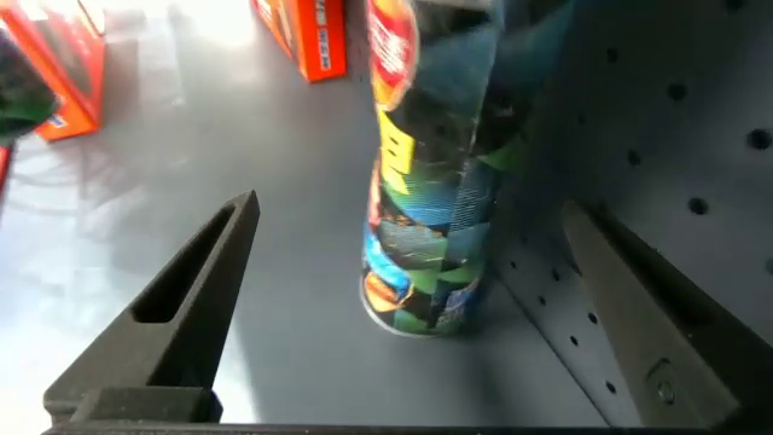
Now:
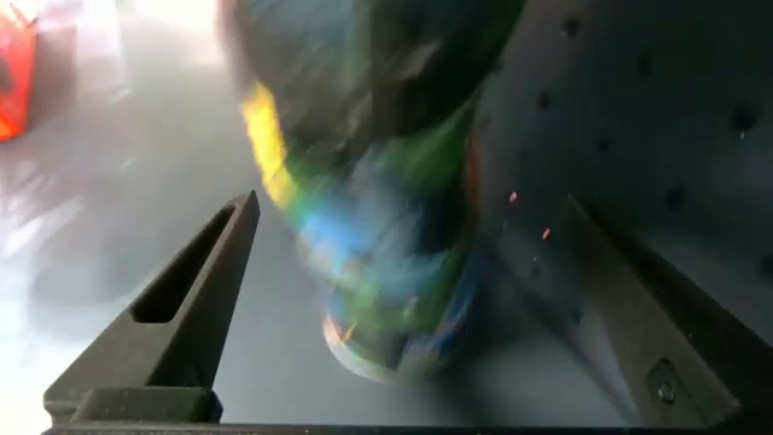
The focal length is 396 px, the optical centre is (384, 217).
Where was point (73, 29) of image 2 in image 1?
[136, 43]
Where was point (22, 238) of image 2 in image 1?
[97, 218]
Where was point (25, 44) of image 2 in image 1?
[99, 53]
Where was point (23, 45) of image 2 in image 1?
[98, 54]
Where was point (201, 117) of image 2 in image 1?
[244, 127]
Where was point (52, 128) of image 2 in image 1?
[119, 127]
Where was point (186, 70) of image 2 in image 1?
[232, 85]
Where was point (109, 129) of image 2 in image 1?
[166, 132]
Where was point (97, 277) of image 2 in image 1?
[158, 252]
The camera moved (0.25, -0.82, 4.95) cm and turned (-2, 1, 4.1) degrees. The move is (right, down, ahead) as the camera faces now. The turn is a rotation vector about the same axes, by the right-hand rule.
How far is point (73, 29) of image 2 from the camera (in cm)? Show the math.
Match in image 1: (136, 43)
Lens distortion: small
With the camera's turn undone = (136, 43) rotated by (2, -1, -4.1) degrees = (110, 43)
Parallax in x = 110 − 73 = 37 px
Pixels from centre = 110 − 384 = -274 px
Depth = (focal length × move right − pixels from centre × move ahead) / parallax = (396 × 0.25 − (-274) × 4.95) / 37 = (99 − (-1356.3)) / 37 = 1455.3 / 37 = 39.3 cm
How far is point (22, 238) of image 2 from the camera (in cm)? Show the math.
Match in image 1: (97, 218)
Lens distortion: small
With the camera's turn undone = (97, 218) rotated by (2, -1, -4.1) degrees = (87, 225)
Parallax in x = 87 − 22 = 65 px
Pixels from centre = 87 − 384 = -297 px
Depth = (focal length × move right − pixels from centre × move ahead) / parallax = (396 × 0.25 − (-297) × 4.95) / 65 = (99 − (-1470.15)) / 65 = 1569.15 / 65 = 24.1 cm
